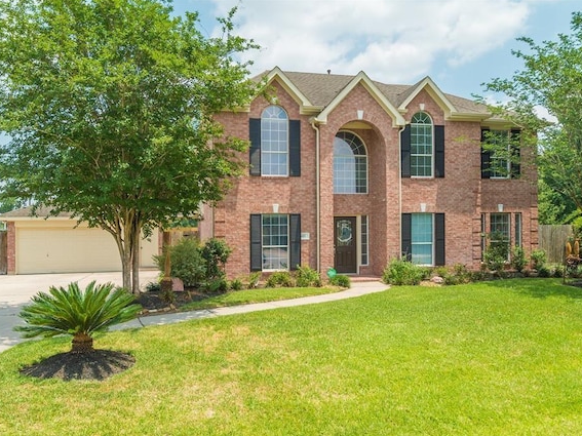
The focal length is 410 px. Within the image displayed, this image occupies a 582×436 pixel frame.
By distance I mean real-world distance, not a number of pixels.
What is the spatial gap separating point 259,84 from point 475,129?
10127mm

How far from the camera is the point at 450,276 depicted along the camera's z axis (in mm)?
14874

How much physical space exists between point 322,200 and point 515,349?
921 centimetres

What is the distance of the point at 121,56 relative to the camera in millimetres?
9686

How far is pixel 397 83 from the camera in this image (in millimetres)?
19873

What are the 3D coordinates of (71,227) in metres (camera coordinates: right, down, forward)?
(-11.42, 0.48, 21.06)

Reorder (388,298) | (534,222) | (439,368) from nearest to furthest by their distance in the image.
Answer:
1. (439,368)
2. (388,298)
3. (534,222)

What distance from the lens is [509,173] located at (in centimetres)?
1621

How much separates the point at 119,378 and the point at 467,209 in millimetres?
14671

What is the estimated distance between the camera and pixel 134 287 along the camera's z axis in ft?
38.8

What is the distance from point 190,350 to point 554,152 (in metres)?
12.9

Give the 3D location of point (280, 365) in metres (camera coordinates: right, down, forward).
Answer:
(-0.16, 2.27, 6.30)

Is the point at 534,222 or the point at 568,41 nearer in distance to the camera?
the point at 568,41

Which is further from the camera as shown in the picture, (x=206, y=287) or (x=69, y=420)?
(x=206, y=287)

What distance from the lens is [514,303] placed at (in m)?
10.5

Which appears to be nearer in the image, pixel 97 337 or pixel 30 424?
pixel 30 424

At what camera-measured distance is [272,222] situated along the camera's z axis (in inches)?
604

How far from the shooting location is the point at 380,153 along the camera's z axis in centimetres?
1607

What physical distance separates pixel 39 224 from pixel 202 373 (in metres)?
18.5

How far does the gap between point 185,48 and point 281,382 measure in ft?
26.7

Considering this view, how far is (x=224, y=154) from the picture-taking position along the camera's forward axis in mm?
11410

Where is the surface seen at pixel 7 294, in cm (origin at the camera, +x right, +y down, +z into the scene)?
(-941, 256, 1340)

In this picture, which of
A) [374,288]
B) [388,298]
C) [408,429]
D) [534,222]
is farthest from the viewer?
[534,222]
